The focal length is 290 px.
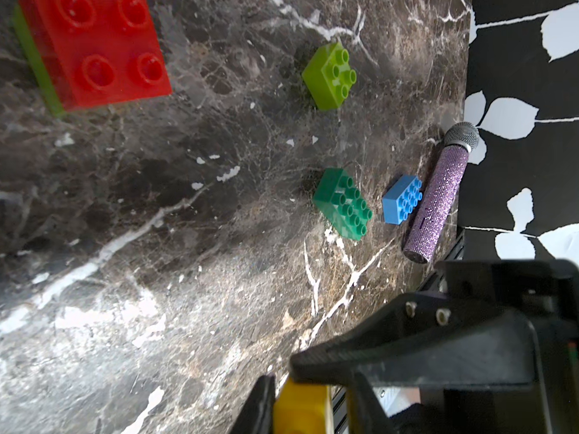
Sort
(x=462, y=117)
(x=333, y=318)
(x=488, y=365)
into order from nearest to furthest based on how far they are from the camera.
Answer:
(x=488, y=365) → (x=333, y=318) → (x=462, y=117)

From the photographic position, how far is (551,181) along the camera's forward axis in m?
0.540

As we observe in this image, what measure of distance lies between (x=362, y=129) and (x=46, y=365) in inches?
10.84

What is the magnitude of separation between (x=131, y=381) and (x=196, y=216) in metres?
0.087

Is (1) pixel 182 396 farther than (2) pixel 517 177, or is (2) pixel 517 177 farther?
(2) pixel 517 177

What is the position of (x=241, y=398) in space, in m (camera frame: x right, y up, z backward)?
(-0.035, -0.124, -0.212)

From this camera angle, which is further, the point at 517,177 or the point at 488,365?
the point at 517,177

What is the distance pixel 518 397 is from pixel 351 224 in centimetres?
16.9

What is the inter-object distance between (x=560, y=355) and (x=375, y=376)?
0.201 feet

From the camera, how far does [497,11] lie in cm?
52.4

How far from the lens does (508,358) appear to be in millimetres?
89

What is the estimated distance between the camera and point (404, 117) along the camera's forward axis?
0.355m

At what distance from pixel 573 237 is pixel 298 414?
0.724 meters

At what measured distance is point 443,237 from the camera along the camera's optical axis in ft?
1.780

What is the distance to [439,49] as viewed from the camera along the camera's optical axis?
41.5 centimetres

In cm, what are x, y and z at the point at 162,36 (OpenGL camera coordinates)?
(-6.1, 8.2, -14.6)

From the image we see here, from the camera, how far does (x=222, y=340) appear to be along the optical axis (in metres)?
0.195

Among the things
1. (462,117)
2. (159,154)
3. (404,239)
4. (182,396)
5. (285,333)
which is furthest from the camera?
(462,117)

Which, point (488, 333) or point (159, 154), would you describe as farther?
point (159, 154)

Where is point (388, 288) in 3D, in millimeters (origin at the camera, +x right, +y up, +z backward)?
(134, -91, -384)

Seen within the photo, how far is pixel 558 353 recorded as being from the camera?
0.089 meters

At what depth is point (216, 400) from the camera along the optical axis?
19.6 centimetres

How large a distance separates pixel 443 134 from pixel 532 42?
25.0 centimetres
